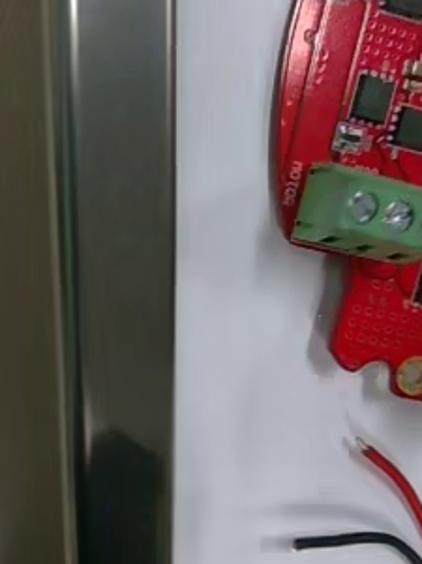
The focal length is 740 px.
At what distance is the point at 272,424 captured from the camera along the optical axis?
118 millimetres

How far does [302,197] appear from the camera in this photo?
108 millimetres

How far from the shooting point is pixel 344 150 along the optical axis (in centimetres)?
11.1

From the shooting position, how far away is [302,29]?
4.16 inches

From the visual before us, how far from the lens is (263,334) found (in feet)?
0.374

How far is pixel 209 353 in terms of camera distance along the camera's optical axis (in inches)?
4.36

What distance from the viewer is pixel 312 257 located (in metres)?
0.115

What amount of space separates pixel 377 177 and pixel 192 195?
26mm

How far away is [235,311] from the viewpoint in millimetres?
111

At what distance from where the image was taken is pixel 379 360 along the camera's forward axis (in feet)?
0.393

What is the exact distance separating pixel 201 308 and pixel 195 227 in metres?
0.012

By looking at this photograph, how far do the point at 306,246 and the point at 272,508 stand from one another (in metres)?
0.043

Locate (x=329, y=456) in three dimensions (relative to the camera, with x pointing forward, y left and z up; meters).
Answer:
(0.124, -0.020, -0.029)

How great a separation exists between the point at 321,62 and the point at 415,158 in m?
0.020

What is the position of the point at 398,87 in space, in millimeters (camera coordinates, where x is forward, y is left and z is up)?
(113, -26, 27)

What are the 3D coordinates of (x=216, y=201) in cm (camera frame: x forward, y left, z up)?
(10.7, -0.1, 1.1)
